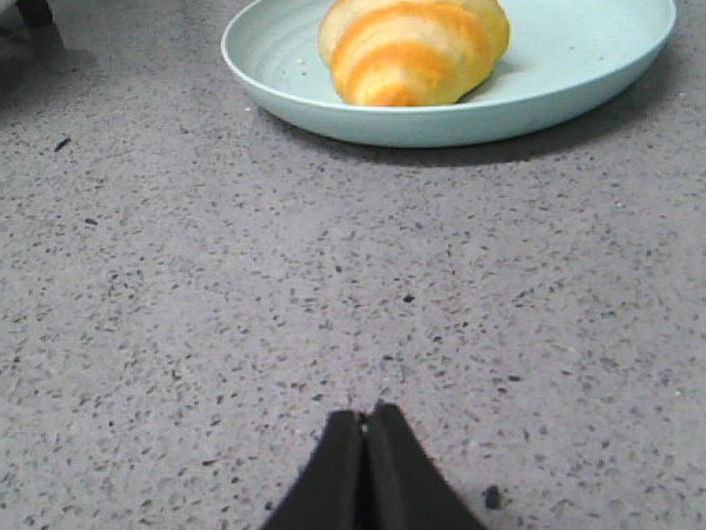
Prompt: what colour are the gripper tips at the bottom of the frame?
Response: They're black or very dark grey.

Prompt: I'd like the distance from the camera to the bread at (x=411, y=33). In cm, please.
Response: 26.5 cm

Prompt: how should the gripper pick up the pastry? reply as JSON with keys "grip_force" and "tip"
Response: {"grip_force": "light", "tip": "close slowly around the sides so it doesn't get squashed, then lift straight up"}

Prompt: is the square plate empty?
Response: The plate is actually rounded, not square, and it isn't empty.

